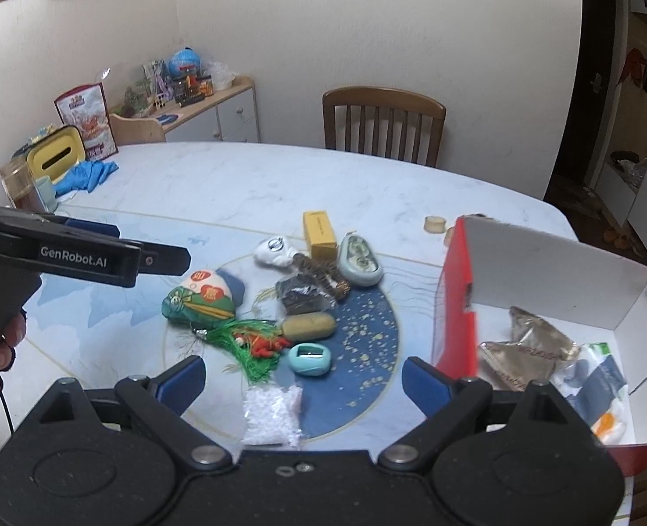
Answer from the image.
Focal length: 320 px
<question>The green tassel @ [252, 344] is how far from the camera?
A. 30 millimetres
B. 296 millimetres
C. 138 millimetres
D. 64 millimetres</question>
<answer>B.</answer>
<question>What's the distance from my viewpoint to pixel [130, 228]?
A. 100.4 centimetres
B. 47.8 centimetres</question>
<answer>B.</answer>
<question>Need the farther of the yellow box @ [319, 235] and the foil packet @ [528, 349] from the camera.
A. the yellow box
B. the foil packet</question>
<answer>A.</answer>
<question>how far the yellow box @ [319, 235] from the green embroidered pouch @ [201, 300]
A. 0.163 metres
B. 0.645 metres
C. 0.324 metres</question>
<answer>A.</answer>
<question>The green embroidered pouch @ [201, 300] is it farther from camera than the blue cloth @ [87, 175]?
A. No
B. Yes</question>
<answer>A.</answer>
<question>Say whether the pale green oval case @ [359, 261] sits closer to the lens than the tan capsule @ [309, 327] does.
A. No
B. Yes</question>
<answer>A.</answer>
